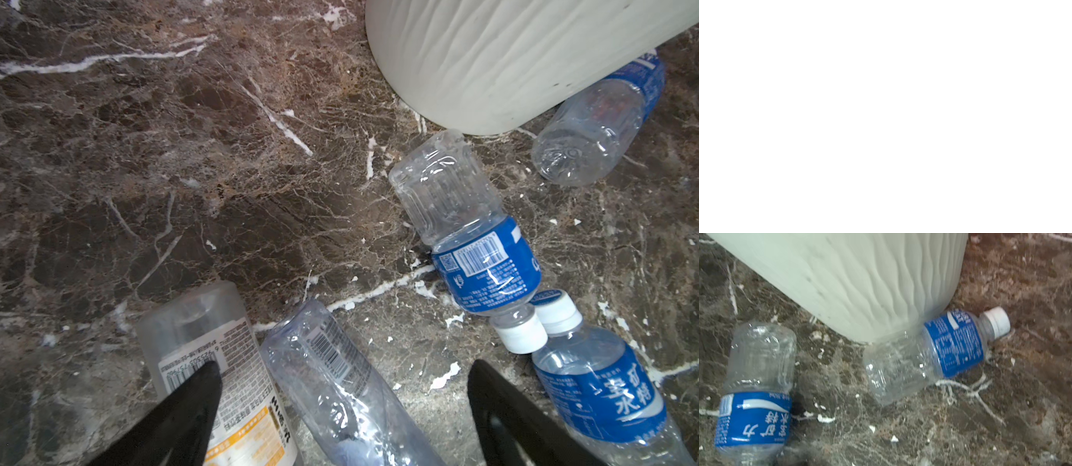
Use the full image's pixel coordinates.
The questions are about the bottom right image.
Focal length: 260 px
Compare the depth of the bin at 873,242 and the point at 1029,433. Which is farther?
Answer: the point at 1029,433
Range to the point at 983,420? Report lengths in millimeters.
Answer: approximately 280 mm
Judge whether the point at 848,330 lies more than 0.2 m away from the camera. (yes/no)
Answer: yes
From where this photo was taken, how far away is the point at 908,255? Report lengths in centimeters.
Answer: approximately 17.7 cm
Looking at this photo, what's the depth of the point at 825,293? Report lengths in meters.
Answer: approximately 0.201 m
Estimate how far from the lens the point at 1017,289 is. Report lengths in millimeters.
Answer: approximately 313 mm
